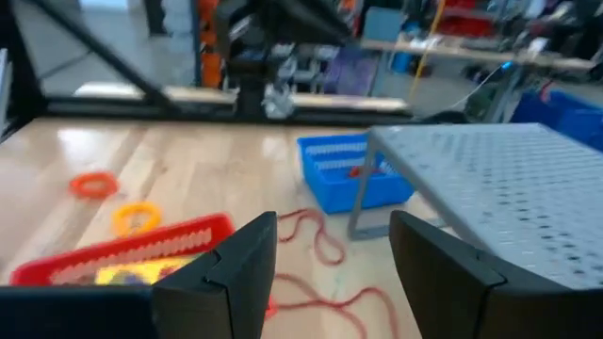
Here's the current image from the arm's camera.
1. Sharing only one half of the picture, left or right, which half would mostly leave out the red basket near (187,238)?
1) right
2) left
1
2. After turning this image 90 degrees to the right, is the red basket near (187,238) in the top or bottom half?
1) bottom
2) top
2
